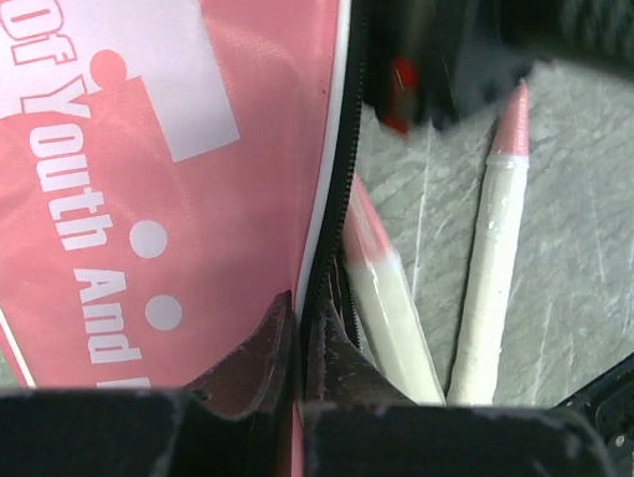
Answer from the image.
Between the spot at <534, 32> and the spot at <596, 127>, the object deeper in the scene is the spot at <596, 127>.
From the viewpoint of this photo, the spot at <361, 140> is 260 millimetres away.
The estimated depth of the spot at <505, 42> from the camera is 117 millimetres.
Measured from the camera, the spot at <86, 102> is 174 millimetres away.
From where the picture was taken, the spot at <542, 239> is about 333 millimetres away.
